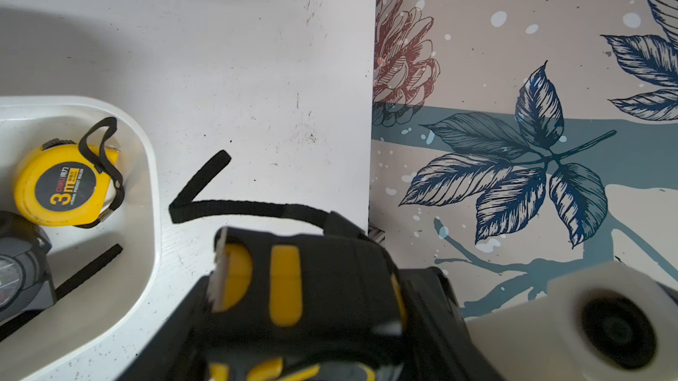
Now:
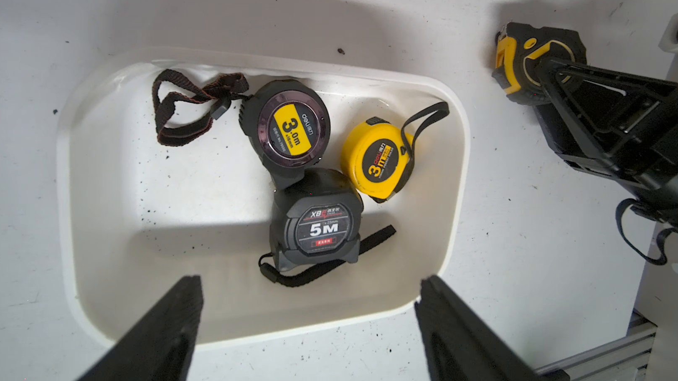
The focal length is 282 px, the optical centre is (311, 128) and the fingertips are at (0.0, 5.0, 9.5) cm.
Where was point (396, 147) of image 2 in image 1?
[88, 167]
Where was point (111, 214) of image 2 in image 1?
out of view
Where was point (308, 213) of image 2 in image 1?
out of view
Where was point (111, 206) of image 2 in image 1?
out of view
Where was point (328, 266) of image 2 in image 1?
[15, 323]
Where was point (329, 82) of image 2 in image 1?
out of view
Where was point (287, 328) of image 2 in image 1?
out of view
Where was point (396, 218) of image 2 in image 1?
[122, 235]
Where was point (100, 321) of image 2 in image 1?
out of view
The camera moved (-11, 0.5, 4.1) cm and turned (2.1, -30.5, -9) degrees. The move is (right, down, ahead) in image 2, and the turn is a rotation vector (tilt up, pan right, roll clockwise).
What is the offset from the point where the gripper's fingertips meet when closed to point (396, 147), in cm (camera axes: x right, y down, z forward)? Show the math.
Same point in image 1: (88, 167)
Lens distortion: small
Without the rotation = (88, 167) rotated by (-2.1, 30.5, 9) degrees = (268, 151)
Shift in x = 268 − 396 = -128 px
Pixels from centre = 268 − 311 = -43 px
Depth = (focal length × move right − pixels from centre × move ahead) / shift = (282 × (-11) − (-43) × 4.1) / (-128) = (-3102 − (-176.3)) / (-128) = -2925.7 / (-128) = 22.9 cm
Right of the camera = (x − centre x) × depth / focal length = (396 − 311) × 22.9 / 282 = 6.9 cm
Down from the camera = (y − centre y) × depth / focal length = (147 − 128) × 22.9 / 282 = 1.5 cm
Offset = (right, down, depth) − fingertips = (6.9, 1.5, 22.9) − (0.0, 5.0, 9.5) = (6.9, -3.5, 13.4) cm
Would the fingertips close on that exact spot? no
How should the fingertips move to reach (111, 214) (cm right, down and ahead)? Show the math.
Same point in image 1: out of view, so can't triangulate
Depth ≈ 18.3 cm
Right of the camera ≈ -13.0 cm
Down from the camera ≈ 5.3 cm
Offset = (right, down, depth) − fingertips = (-13.0, 5.3, 18.3) − (0.0, 5.0, 9.5) = (-13.0, 0.3, 8.8) cm
Would the fingertips close on that exact spot? no
